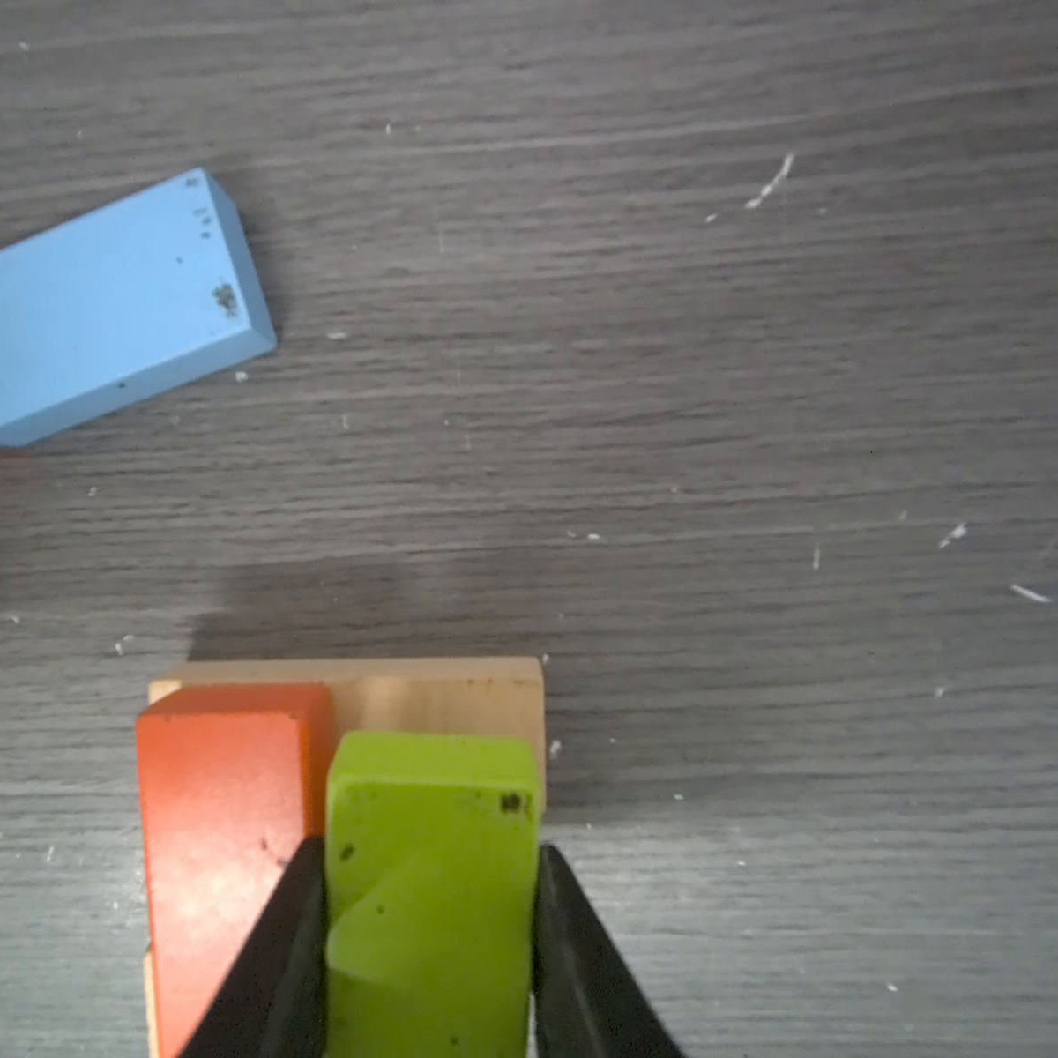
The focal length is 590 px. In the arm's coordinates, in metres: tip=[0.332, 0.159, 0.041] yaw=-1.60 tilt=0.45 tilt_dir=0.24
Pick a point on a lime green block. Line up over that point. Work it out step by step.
Lime green block: pixel (427, 778)
Going straight down, the gripper lands at: (447, 868)
Error right in the picture ≈ -0.001 m
Error up in the picture ≈ 0.020 m
Picture right, in the arm's axes = (cos(yaw), sin(yaw)) = (cos(-1.60), sin(-1.60)) = (-0.029, -1.000)
Picture up, in the arm's axes = (-sin(yaw), cos(yaw)) = (1.000, -0.029)
Move = error right * picture right + error up * picture up = -0.001 * (-0.029, -1.000) + 0.020 * (1.000, -0.029) = (0.020, 0.000) m
Goal = tip + move = (0.332, 0.159) + (0.020, 0.000) = (0.352, 0.159) m
Length of the move = sqrt(0.020^2 + 0.000^2) = 0.02000 m
Already lined up (within 0.02 m)? 0.02000 >= 0.02, so no
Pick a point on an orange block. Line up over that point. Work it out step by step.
Orange block: pixel (222, 825)
Going straight down, the gripper lands at: (447, 868)
Error right in the picture ≈ -0.036 m
Error up in the picture ≈ 0.006 m
Picture right, in the arm's axes = (cos(yaw), sin(yaw)) = (cos(-1.60), sin(-1.60)) = (-0.029, -1.000)
Picture up, in the arm's axes = (-sin(yaw), cos(yaw)) = (1.000, -0.029)
Move = error right * picture right + error up * picture up = -0.036 * (-0.029, -1.000) + 0.006 * (1.000, -0.029) = (0.007, 0.036) m
Goal = tip + move = (0.332, 0.159) + (0.007, 0.036) = (0.339, 0.195) m
Length of the move = sqrt(0.007^2 + 0.036^2) = 0.037 m
Already lined up (within 0.02 m)? 0.037 >= 0.02, so no
